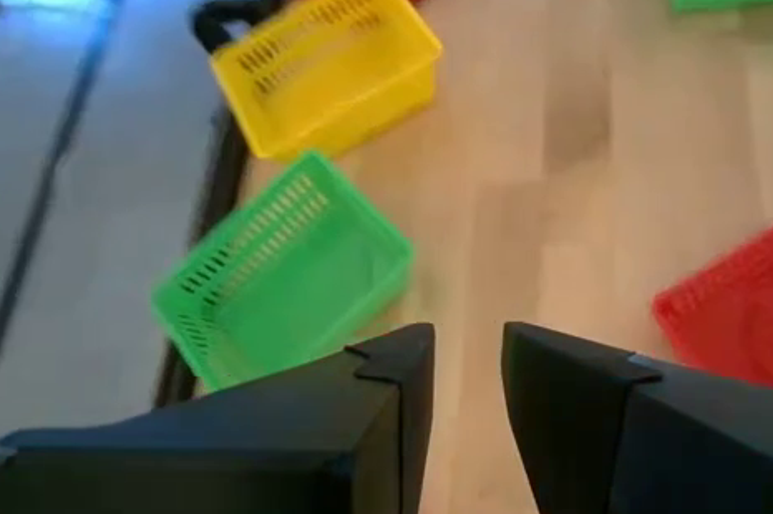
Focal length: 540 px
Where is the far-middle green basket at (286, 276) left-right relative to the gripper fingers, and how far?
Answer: left 11.6 cm
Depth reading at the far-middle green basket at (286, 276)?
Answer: 41.7 cm
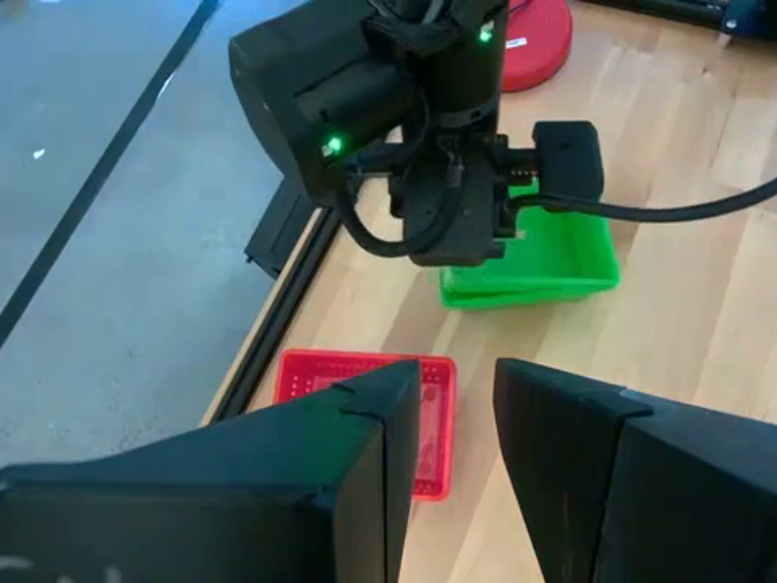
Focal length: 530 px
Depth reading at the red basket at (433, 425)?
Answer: 48.9 cm
